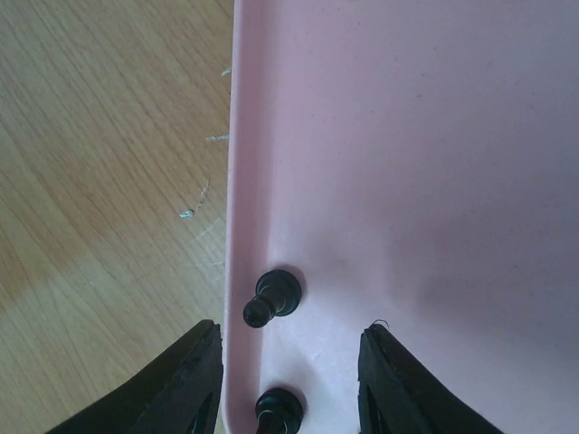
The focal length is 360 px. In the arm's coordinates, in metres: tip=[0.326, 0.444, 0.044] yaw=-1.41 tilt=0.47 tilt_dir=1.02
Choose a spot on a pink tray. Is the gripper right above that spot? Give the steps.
Pink tray: at (404, 142)
Where the gripper would land: (320, 309)
Gap right in the image ≈ 0.024 m
Gap up in the image ≈ 0.054 m
Image right, in the arm's axes = (cos(yaw), sin(yaw)) = (cos(-1.41), sin(-1.41)) = (0.160, -0.987)
Image up, in the arm's axes = (-sin(yaw), cos(yaw)) = (0.987, 0.160)
Move = gap right × image right + gap up × image up = 0.024 × (0.160, -0.987) + 0.054 × (0.987, 0.160) = (0.057, -0.015) m
Goal = tip + move = (0.326, 0.444) + (0.057, -0.015) = (0.383, 0.429) m
Length of the move = √(0.057² + (-0.015)²) = 0.059 m
Lined up (within 0.02 m)? 0.059 ≥ 0.02, so no
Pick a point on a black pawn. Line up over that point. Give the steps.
Black pawn: at (278, 289)
Where the gripper would land: (320, 309)
Gap right in the image ≈ -0.013 m
Gap up in the image ≈ 0.007 m
Image right, in the arm's axes = (cos(yaw), sin(yaw)) = (cos(-1.41), sin(-1.41)) = (0.160, -0.987)
Image up, in the arm's axes = (-sin(yaw), cos(yaw)) = (0.987, 0.160)
Move = gap right × image right + gap up × image up = -0.013 × (0.160, -0.987) + 0.007 × (0.987, 0.160) = (0.005, 0.014) m
Goal = tip + move = (0.326, 0.444) + (0.005, 0.014) = (0.331, 0.458) m
Length of the move = √(0.005² + 0.014²) = 0.015 m
Lined up to begin with (within 0.02 m)? 0.015 < 0.02, so yes
